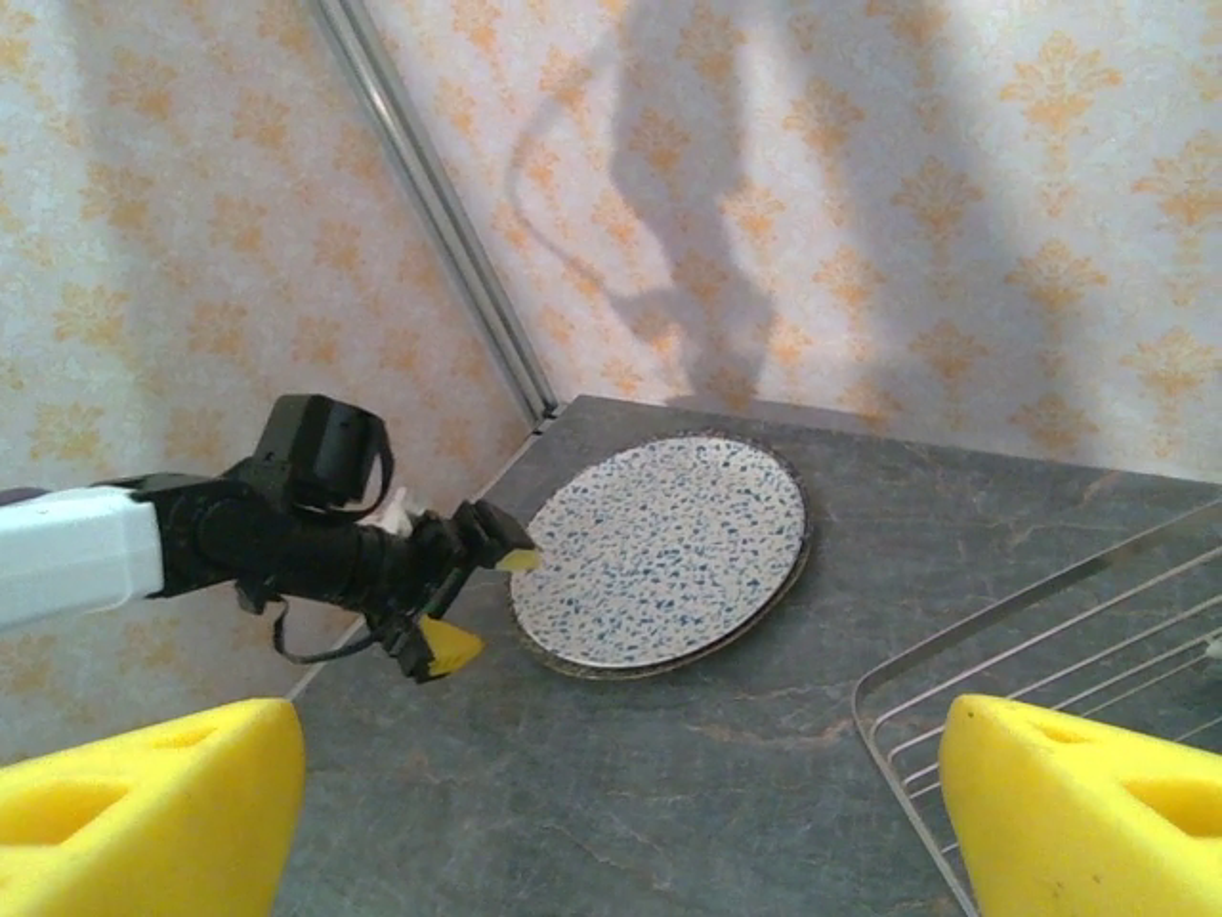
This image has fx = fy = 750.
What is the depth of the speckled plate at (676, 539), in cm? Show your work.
Real size ≈ 25.5 cm
Edges: (516, 622), (800, 489)
Apparent size = sqrt((800 - 516)^2 + (622 - 489)^2) = 314 px
Depth = focal length * real size / apparent size = 750 * 25.5 / 314 = 60.9 cm
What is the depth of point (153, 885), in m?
0.07
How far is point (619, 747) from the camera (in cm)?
52.2
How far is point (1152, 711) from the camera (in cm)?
42.1
